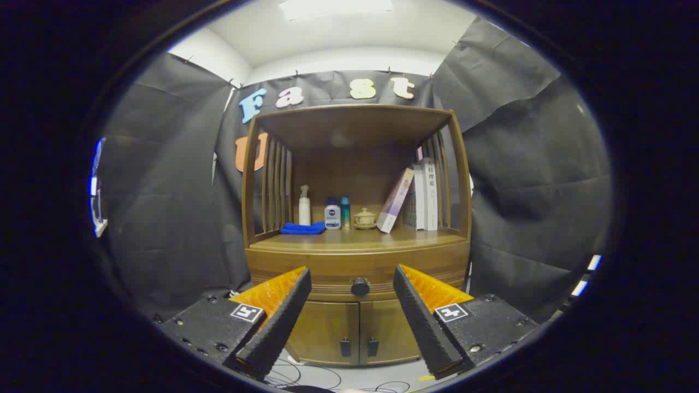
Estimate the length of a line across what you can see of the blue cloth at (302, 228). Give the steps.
Real span ≈ 14.5 cm
Edges: (281, 229), (325, 227)
Span in pixels = √((325 - 281)² + (229 - 227)²) = 44 px
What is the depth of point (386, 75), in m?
1.190
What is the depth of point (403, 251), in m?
0.347
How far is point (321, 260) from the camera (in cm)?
34.5
